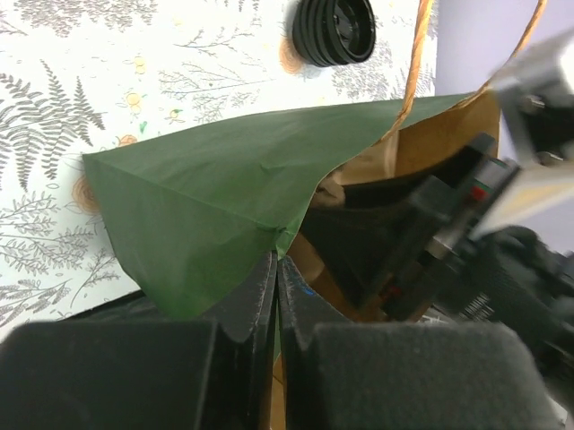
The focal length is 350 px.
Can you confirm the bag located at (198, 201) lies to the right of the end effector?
no
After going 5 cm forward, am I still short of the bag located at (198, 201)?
no
